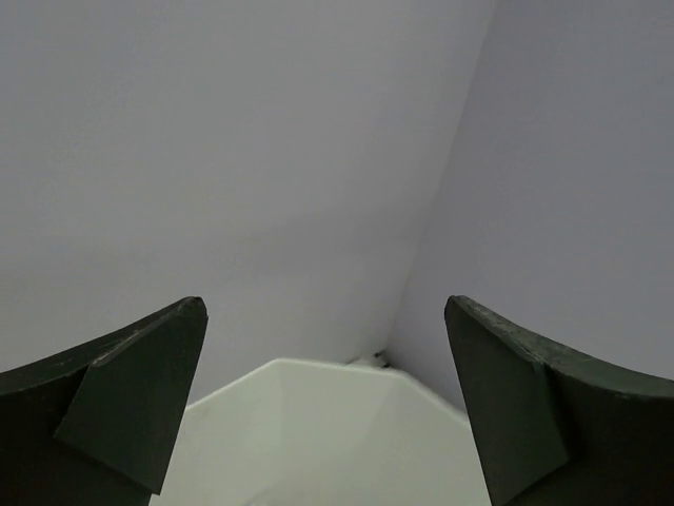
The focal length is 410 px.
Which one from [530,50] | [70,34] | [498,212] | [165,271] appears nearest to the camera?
[70,34]

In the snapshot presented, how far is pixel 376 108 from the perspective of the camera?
43.9 cm

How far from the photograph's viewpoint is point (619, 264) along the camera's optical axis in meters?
0.448

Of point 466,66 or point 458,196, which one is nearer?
point 466,66

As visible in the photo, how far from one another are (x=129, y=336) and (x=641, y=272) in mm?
500

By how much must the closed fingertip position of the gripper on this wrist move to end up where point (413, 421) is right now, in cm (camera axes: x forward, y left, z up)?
(11.7, -5.3, -8.9)

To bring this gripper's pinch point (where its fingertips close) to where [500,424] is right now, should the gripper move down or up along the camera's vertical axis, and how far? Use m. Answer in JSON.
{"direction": "down", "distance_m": 0.025}

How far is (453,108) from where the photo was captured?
52.8cm

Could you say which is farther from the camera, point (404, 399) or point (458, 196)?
point (458, 196)

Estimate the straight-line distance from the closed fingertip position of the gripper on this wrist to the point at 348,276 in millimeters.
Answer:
410

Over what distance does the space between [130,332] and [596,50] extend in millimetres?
510

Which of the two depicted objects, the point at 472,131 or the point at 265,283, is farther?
the point at 472,131

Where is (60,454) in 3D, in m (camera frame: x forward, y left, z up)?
(0.075, 0.051, -0.036)

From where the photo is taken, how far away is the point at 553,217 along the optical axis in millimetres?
489

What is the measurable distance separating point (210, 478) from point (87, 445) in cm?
17.3

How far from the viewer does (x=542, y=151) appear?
484mm

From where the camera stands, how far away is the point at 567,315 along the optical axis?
0.500 meters

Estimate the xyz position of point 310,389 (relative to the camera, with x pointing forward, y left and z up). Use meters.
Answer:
(0.268, 0.019, -0.085)

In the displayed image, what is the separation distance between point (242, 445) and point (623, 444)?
0.231 metres

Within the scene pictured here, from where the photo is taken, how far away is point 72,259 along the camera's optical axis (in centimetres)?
30.9

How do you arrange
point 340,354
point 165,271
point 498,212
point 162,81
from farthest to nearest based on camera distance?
point 340,354 → point 498,212 → point 165,271 → point 162,81

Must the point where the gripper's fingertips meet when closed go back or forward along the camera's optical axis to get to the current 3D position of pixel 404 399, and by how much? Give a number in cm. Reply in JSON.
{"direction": "forward", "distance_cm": 11.6}

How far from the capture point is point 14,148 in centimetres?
25.4

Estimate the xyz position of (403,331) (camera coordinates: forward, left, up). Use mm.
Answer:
(706, -109, -124)

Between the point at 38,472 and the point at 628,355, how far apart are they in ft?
1.790

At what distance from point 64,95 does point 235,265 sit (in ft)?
0.677

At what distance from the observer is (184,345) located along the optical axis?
0.435 feet
